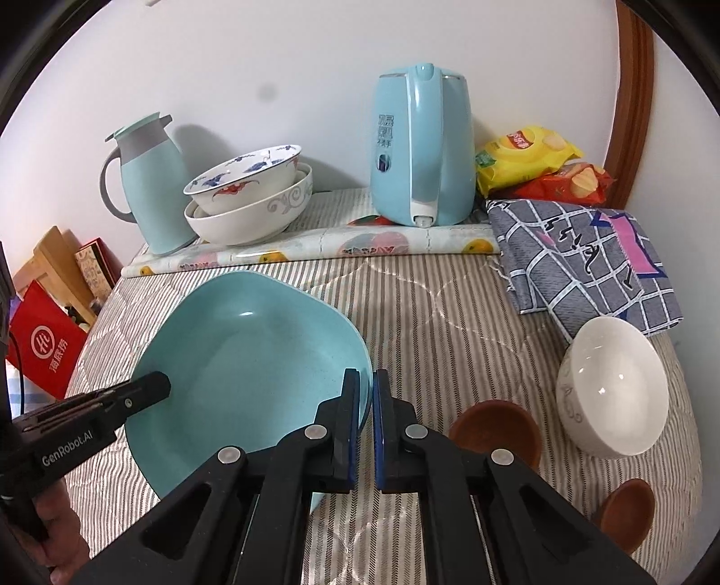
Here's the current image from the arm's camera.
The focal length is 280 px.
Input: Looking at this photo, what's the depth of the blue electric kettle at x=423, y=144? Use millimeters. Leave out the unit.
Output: 214
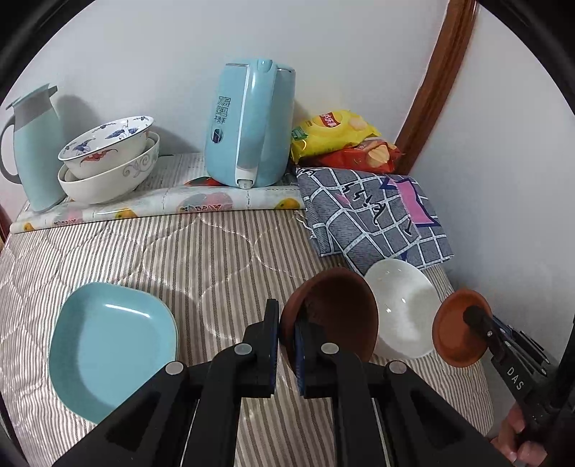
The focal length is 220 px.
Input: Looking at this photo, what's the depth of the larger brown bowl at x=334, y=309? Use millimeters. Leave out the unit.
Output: 135
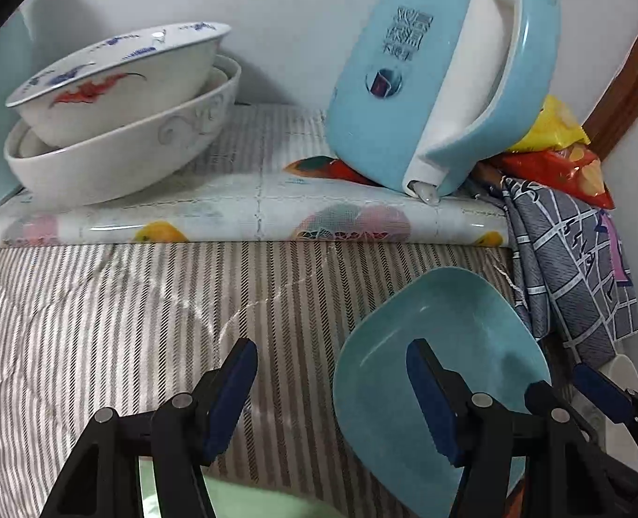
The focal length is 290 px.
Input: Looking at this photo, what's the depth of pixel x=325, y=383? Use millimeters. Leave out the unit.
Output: 148
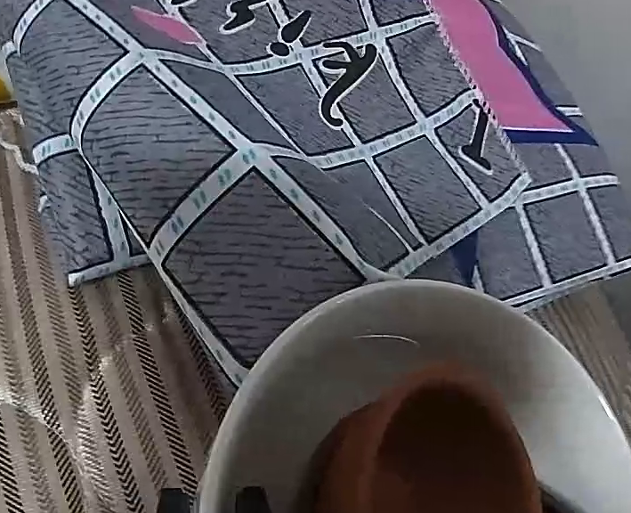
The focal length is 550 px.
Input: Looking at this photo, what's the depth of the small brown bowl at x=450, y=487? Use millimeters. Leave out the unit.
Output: 127
